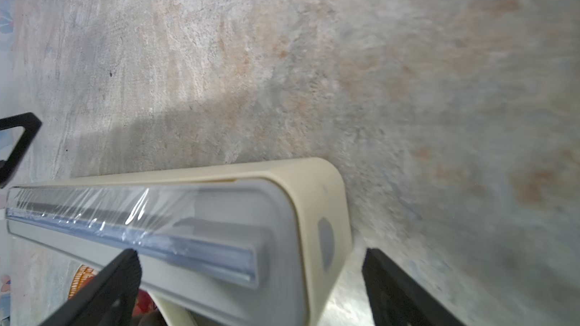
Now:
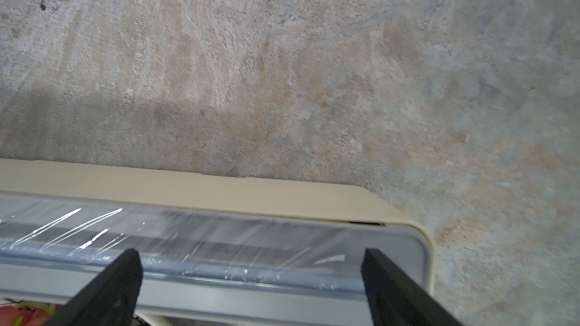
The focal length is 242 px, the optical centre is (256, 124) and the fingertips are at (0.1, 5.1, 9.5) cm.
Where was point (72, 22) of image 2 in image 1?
[122, 77]
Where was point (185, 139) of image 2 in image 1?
[184, 135]
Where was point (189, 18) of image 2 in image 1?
[172, 37]
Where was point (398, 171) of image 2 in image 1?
[401, 98]
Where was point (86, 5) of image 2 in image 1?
[126, 62]
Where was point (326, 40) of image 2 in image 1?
out of view
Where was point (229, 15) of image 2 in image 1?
[193, 18]
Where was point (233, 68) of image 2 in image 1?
[203, 59]
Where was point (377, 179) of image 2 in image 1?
[371, 120]
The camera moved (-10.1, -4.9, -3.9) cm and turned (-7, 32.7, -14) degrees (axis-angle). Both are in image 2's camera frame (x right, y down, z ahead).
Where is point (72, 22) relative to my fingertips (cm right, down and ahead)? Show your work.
Same point in image 1: (122, 77)
Lens distortion: small
Corrected for the turn = (122, 77) rotated by (7, -32.7, 14) degrees = (-169, -97)
Disparity in x = -169 - 72 = -241 px
Pixels from centre = -169 - 256 = -425 px
Depth = (focal length · move right - pixels from centre · move ahead) / disparity = (242 · (-10.1) - (-425) · (-3.9)) / (-241) = (-2444.2 - 1657.5) / (-241) = -4101.7 / (-241) = 17.0 cm
Right of the camera ≈ -13.0 cm
Down from the camera ≈ -6.7 cm
Offset = (right, down, depth) - fingertips = (-13.0, -6.7, 17.0) - (0.1, 5.1, 9.5) = (-13.1, -11.8, 7.5) cm
Is that point where the fingertips would close? no
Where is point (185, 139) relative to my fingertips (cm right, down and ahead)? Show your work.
Same point in image 1: (184, 135)
Lens distortion: small
Corrected for the turn = (184, 135) rotated by (7, -32.7, 14) degrees = (-21, 54)
Disparity in x = -21 - 185 = -206 px
Pixels from centre = -21 - 256 = -277 px
Depth = (focal length · move right - pixels from centre · move ahead) / disparity = (242 · (-10.1) - (-277) · (-3.9)) / (-206) = (-2444.2 - 1080.3) / (-206) = -3524.5 / (-206) = 17.1 cm
Right of the camera = (x - centre x) · depth / focal length = (185 - 256) · 17.1 / 242 = -5.0 cm
Down from the camera = (y - centre y) · depth / focal length = (139 - 124) · 17.1 / 242 = 1.1 cm
Offset = (right, down, depth) - fingertips = (-5.0, 1.1, 17.1) - (0.1, 5.1, 9.5) = (-5.1, -4.0, 7.6) cm
Is that point where the fingertips would close? no
